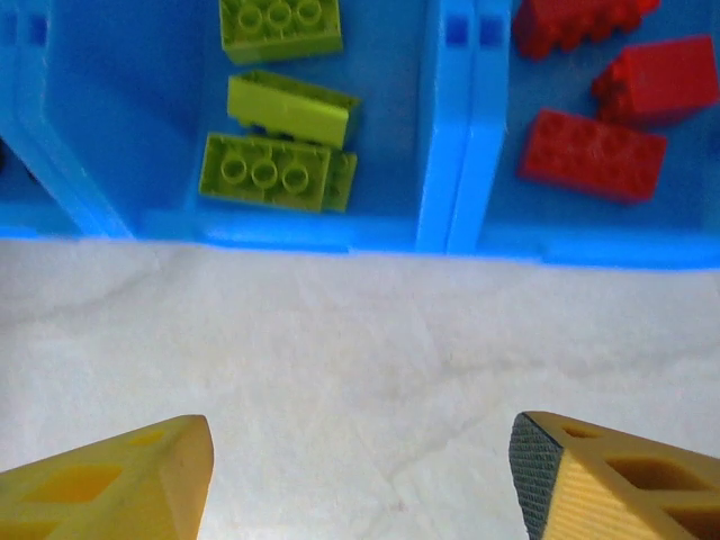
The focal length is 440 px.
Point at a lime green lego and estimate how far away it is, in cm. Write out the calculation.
Pixel: (261, 30)
Edge pixels: (221, 32), (340, 32)
Apparent size = 340 - 221 = 119 px
Actual size ≈ 6.4 cm
Distance from the camera = focal length * actual size / apparent size = 440 * 6.4 / 119 = 23.7 cm
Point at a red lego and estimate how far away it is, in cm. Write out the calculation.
Pixel: (576, 152)
Edge pixels: (528, 141), (660, 173)
Apparent size = sqrt((660 - 528)^2 + (173 - 141)^2) = 136 px
Actual size ≈ 6.5 cm
Distance from the camera = focal length * actual size / apparent size = 440 * 6.5 / 136 = 21.0 cm
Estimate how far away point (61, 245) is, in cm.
26.7
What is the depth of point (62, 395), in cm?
26.4
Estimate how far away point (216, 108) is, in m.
0.260
